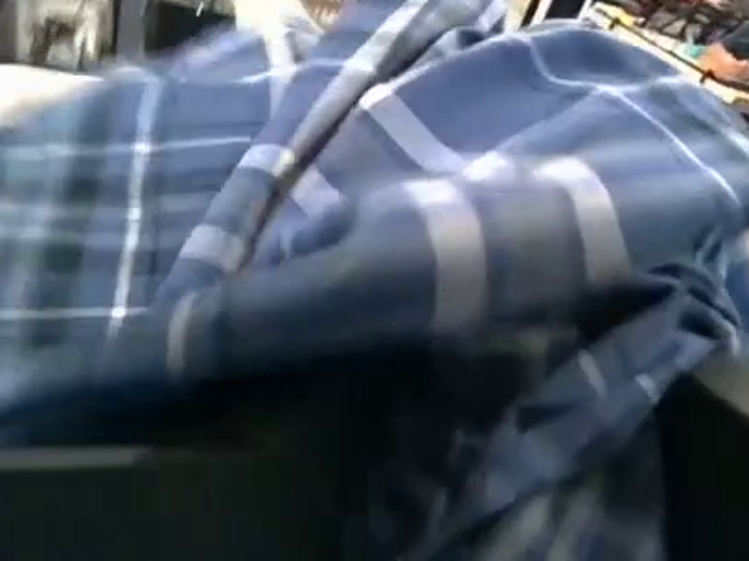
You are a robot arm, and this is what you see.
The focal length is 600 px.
up/down in my cam frame to face the plaid shirt at pixel x=576, y=322
Answer in a sentence.
Go up.
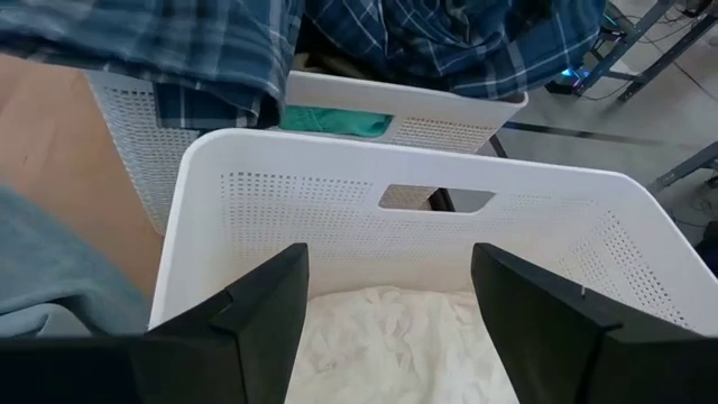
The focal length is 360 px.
up/down in my cam frame to face the white garment at pixel x=387, y=330
Answer in a sentence.
Go down.
